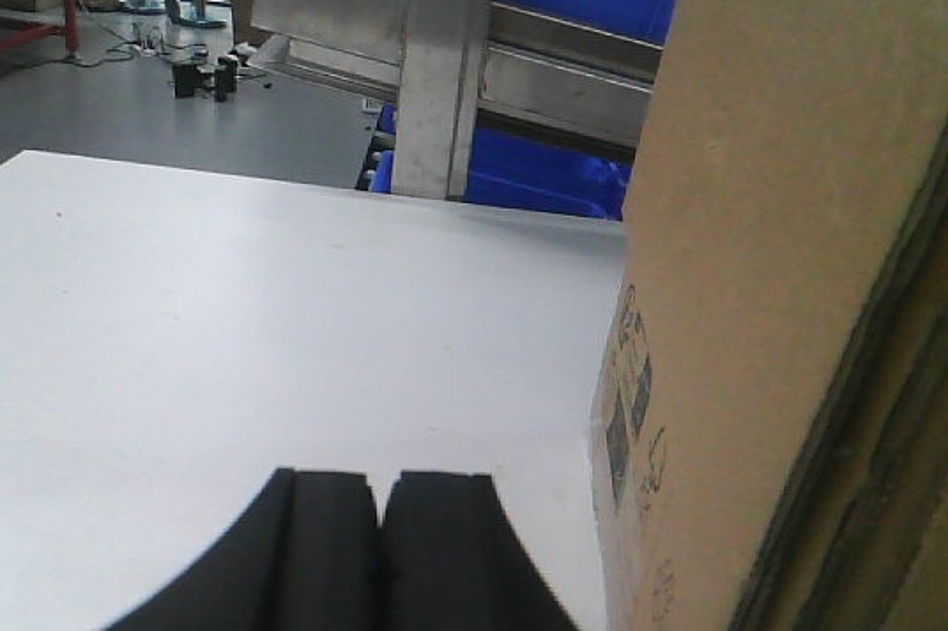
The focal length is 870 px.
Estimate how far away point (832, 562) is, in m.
0.148
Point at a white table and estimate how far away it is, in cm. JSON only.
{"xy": [172, 350], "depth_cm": 48.6}
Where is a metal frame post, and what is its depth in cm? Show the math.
Pixel: (444, 66)
Opposite edges: (402, 71), (476, 81)
Size in pixels = sqrt((476 - 402)^2 + (81 - 71)^2) = 75 px
Physical size: about 6.1 cm
Depth = focal length * physical size / size in pixels = 870 * 6.1 / 75 = 70.8 cm
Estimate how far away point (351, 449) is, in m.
0.422
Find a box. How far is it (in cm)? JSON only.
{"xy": [789, 313], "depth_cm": 16.5}
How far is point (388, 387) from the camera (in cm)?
47.6
